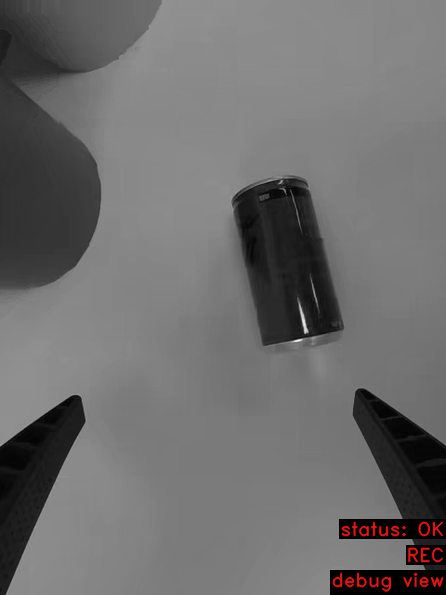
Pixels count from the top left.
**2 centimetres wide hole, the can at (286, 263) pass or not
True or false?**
False.

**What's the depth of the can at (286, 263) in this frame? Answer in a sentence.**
The camera depth at the can at (286, 263) is 21.8 centimetres.

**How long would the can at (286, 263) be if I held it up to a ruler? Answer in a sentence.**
From one end to the other, the can at (286, 263) is roughly 10.3 centimetres.

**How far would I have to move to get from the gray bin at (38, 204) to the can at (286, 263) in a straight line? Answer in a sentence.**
A string stretched from the gray bin at (38, 204) to the can at (286, 263) would measure 17.9 centimetres.

